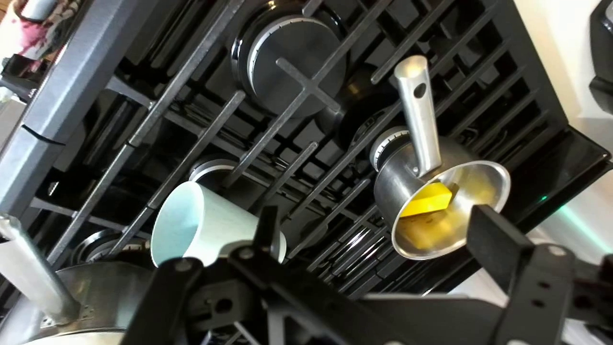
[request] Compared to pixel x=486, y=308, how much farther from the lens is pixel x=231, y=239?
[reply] 24.6 centimeters.
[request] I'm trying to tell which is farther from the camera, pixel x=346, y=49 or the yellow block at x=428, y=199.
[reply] The yellow block at x=428, y=199.
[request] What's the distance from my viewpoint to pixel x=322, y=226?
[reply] 48.6 centimeters.
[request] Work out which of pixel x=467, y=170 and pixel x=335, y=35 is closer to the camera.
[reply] Pixel x=335, y=35.
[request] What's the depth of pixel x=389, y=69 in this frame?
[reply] 36.4 centimeters.
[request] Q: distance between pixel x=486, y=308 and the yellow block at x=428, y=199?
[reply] 37.3 centimeters.
